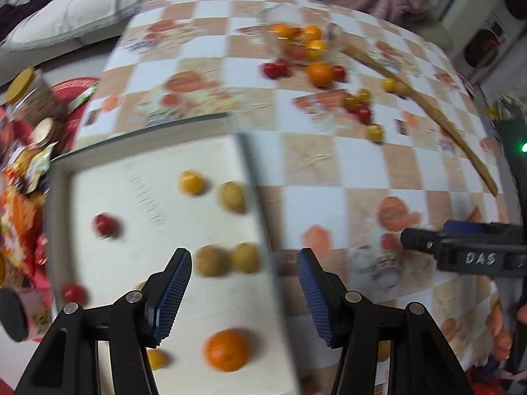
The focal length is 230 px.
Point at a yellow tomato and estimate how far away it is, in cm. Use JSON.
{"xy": [191, 181], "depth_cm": 20.0}
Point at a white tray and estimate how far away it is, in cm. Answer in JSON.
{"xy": [58, 200], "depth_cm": 18.9}
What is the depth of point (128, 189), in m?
0.212
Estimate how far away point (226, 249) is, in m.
0.200
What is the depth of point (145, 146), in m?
0.220
